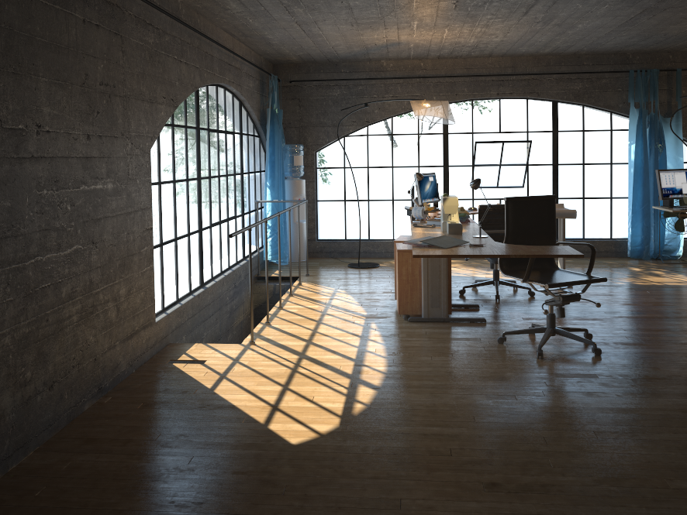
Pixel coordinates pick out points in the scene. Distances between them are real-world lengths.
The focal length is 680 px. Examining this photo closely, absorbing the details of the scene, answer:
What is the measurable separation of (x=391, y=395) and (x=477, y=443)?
72 centimetres

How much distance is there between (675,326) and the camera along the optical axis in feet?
17.2

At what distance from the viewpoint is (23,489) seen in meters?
2.83

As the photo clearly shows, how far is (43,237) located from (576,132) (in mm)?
18080

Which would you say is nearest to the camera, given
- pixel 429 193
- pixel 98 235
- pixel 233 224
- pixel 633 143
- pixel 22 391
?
pixel 22 391

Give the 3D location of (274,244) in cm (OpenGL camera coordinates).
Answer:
(-80, 15, -788)

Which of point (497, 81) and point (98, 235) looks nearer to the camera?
point (98, 235)

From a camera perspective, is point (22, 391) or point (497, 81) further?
point (497, 81)

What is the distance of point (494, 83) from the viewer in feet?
27.5

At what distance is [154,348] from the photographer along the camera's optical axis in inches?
184

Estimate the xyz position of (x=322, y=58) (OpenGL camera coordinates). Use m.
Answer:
(-0.25, 2.44, -8.18)

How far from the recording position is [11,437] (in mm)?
3008

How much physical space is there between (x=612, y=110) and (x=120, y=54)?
20.9 feet

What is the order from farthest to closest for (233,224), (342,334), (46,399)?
1. (233,224)
2. (342,334)
3. (46,399)

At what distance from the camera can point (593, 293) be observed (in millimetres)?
6470

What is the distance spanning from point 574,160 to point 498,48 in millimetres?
12022

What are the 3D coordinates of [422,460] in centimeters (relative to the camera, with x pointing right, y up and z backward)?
(34, -87, -306)

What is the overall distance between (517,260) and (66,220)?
3.01 metres

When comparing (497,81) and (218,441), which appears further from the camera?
(497,81)

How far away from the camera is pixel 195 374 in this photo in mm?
4254

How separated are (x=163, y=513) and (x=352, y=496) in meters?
0.71

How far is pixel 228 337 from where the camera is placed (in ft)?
21.6

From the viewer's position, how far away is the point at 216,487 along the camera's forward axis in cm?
283
